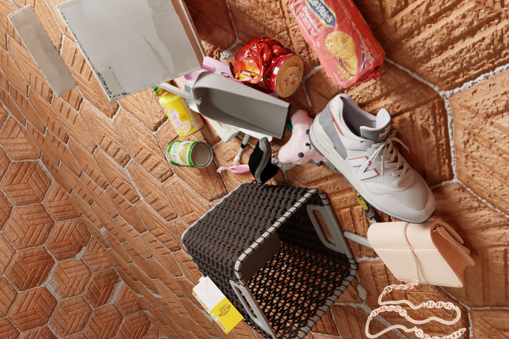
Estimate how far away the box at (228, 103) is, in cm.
89.2
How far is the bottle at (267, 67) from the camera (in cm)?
75.7
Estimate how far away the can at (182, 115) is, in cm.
106.6
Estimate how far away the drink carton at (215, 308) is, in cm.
99.2
